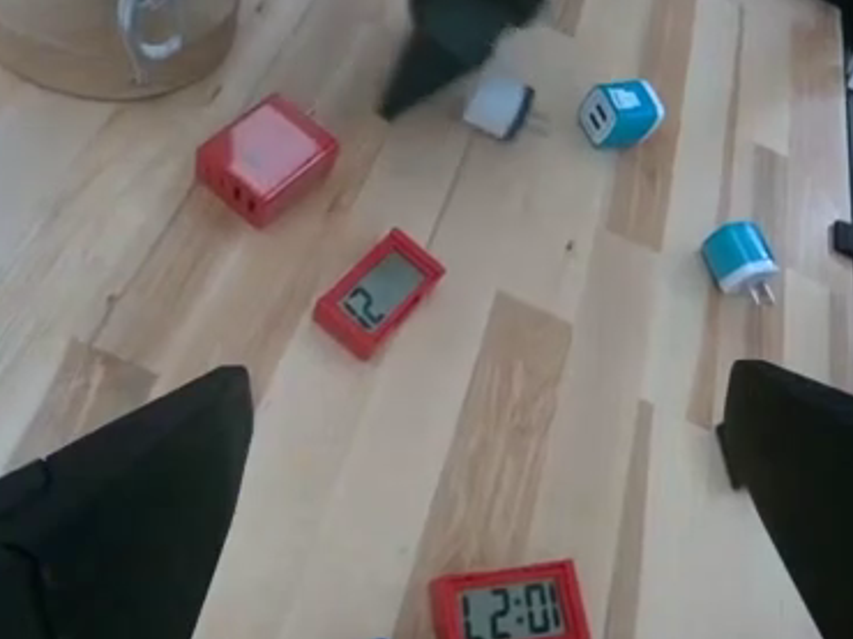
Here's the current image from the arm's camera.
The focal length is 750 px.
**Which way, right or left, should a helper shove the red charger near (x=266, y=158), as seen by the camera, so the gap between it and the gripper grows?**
Left

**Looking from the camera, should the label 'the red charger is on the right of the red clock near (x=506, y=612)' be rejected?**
Yes

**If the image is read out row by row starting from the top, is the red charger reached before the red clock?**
Yes

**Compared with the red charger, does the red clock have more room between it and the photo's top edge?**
Yes

